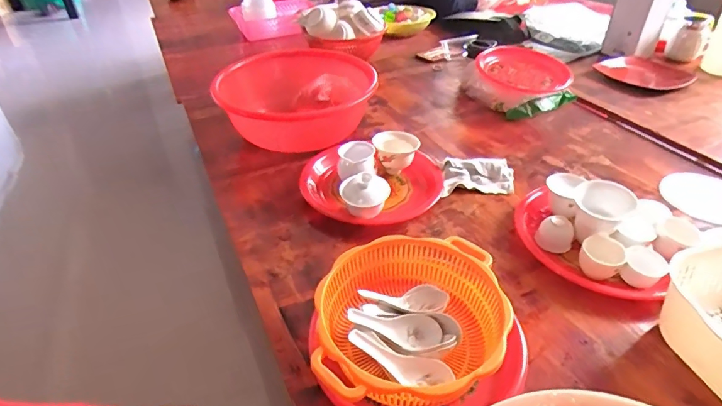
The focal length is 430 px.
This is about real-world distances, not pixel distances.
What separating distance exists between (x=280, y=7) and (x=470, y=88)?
0.902m

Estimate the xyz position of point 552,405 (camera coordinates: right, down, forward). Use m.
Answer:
(0.169, 0.179, 0.378)

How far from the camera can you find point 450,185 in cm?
79.8

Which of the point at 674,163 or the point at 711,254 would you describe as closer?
the point at 711,254

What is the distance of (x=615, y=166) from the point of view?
865 mm

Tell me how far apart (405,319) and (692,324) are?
33.6 centimetres

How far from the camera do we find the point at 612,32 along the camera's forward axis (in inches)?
49.99

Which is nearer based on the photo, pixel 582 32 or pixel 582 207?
pixel 582 207

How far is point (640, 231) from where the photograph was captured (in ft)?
2.081

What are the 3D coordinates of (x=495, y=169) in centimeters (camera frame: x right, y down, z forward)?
(26.0, -6.5, 82.6)

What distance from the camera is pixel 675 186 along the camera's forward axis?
2.619ft

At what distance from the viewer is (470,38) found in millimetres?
1272

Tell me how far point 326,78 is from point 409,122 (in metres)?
0.245

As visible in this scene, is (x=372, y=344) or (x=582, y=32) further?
(x=582, y=32)

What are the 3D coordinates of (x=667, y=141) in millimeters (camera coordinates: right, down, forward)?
(652, -130, 911)

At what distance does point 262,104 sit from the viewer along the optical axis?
103.6 centimetres

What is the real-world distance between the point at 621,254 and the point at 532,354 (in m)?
0.206

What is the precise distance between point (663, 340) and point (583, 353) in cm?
10.7

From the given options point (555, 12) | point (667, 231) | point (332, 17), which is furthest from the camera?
point (555, 12)

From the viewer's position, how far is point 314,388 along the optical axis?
1.645 ft

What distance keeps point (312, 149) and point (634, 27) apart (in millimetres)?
1013

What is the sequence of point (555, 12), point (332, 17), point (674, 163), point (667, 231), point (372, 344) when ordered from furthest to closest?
point (555, 12) > point (332, 17) > point (674, 163) > point (667, 231) > point (372, 344)

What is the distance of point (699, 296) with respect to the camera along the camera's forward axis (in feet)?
1.855
